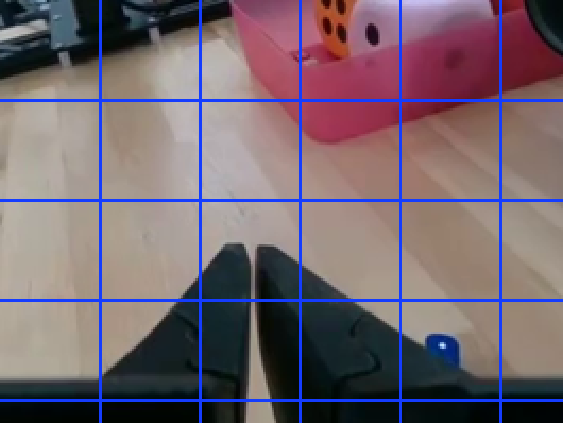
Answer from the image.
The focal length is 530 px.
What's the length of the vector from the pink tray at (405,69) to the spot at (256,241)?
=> about 16.3 centimeters
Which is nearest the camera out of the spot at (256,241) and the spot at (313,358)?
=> the spot at (313,358)
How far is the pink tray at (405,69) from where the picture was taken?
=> about 38.0 centimeters
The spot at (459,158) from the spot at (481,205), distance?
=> about 5.0 centimeters
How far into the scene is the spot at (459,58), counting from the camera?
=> about 38.8 centimeters
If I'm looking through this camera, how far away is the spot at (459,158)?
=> about 37.1 centimeters
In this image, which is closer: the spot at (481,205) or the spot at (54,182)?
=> the spot at (481,205)
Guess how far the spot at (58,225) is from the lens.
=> about 35.3 centimeters
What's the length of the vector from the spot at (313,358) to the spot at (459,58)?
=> about 36.4 centimeters
